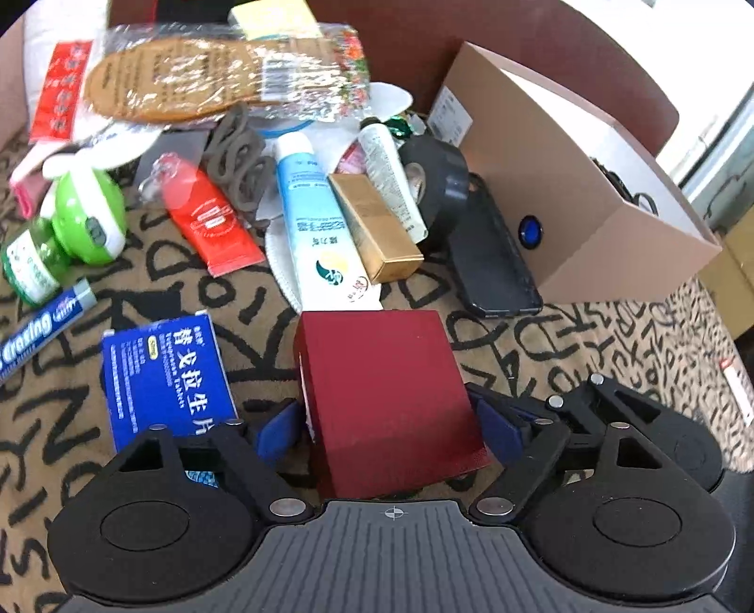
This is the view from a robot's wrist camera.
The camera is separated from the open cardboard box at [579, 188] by 0.20 m.
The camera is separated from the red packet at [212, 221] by 0.19 m.
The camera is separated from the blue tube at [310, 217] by 0.20 m.
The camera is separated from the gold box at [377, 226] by 0.21 m.
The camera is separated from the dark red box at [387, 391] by 0.13 m.
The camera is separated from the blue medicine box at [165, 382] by 0.12 m.
